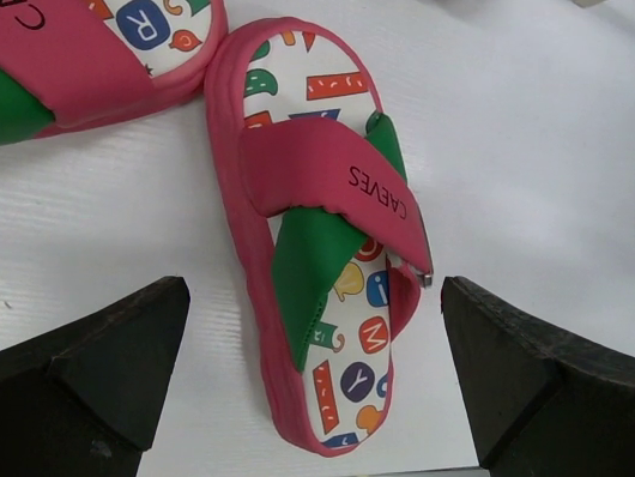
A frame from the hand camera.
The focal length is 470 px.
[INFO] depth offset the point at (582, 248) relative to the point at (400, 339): 66 millimeters
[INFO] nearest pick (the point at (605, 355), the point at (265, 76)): the point at (605, 355)
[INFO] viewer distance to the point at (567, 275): 404 millimeters
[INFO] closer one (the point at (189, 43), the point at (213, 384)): the point at (189, 43)
